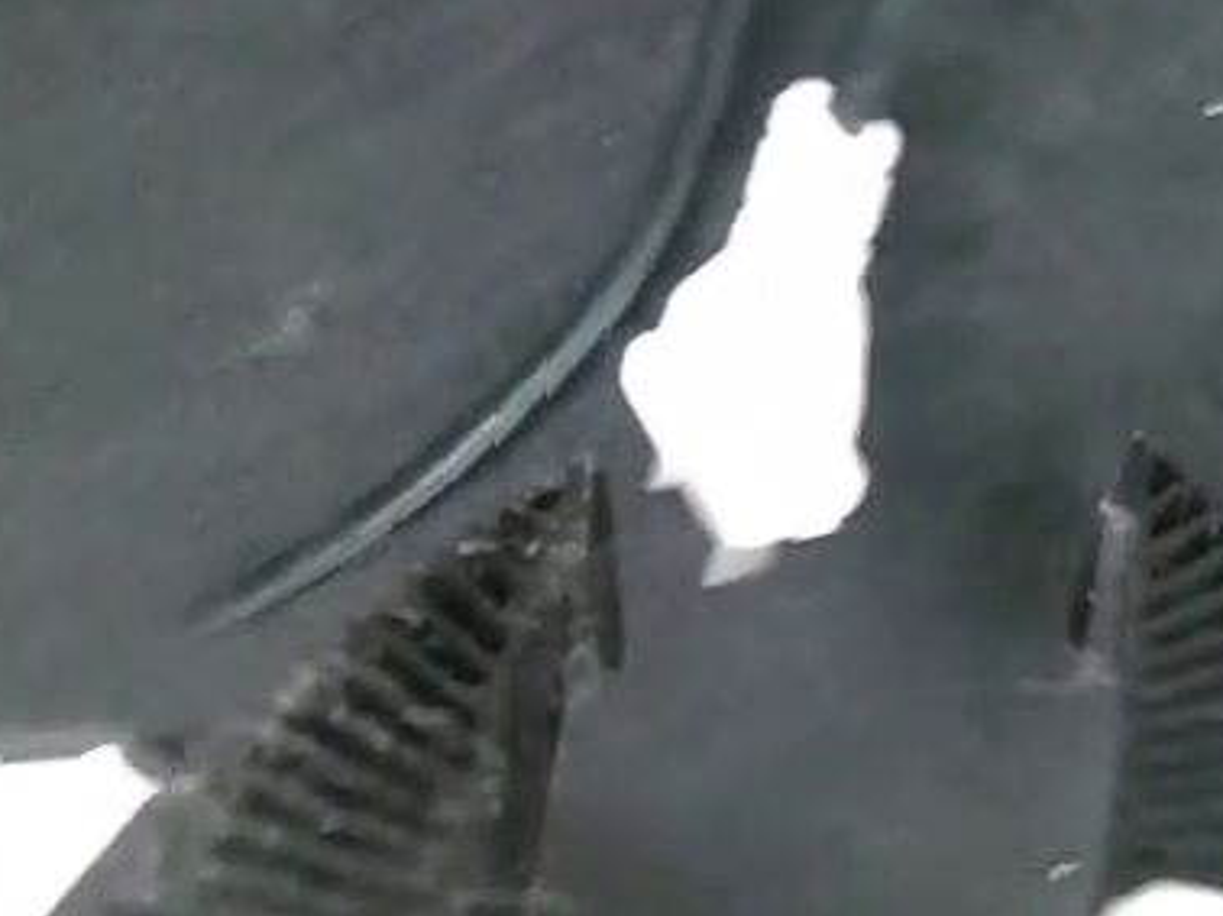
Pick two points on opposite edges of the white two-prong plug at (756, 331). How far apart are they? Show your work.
True span: about 2.1 cm
Endpoints: (656, 321), (869, 344)
Span in the image = sqrt((869 - 656)^2 + (344 - 321)^2) = 214 px
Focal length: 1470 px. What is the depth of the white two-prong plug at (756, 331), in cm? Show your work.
Depth = focal length * true span / span in the image = 1470 * 2.1 / 214 = 14.4 cm
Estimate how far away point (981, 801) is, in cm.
16.9
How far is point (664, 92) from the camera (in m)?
0.130
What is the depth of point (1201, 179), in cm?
13.3
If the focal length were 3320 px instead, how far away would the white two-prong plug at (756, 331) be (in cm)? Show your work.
Depth = focal length * true span / span in the image = 3320 * 2.1 / 214 = 32.6 cm
